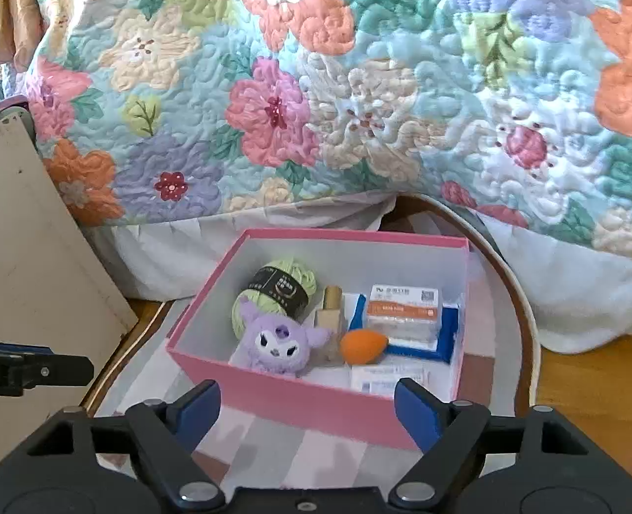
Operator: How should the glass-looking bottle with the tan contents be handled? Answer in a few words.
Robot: Grip gently and keep upright.
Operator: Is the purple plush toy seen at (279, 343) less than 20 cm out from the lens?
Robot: no
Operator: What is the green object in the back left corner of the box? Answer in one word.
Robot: Yarn
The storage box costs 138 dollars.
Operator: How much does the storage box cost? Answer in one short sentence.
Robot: The storage box costs 138 dollars.
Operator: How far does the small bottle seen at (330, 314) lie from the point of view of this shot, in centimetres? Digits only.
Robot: 43.0
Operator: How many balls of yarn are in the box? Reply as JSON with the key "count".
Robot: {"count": 1}
